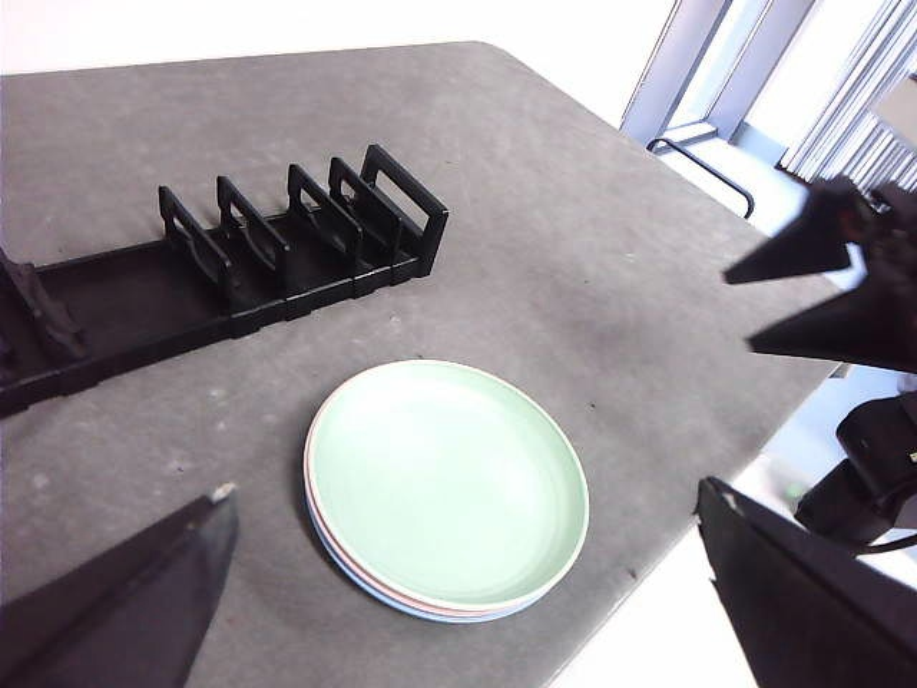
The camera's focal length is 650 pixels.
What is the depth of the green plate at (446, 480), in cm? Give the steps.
Physical size: about 20.7 cm
Edge pixels: (321, 409), (573, 560)
Size in the image = sqrt((573 - 321)^2 + (560 - 409)^2) = 294 px
Depth = focal length * physical size / size in the image = 650 * 20.7 / 294 = 45.8 cm
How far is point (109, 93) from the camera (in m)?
0.717
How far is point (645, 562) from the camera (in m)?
0.500
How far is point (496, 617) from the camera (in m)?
0.420
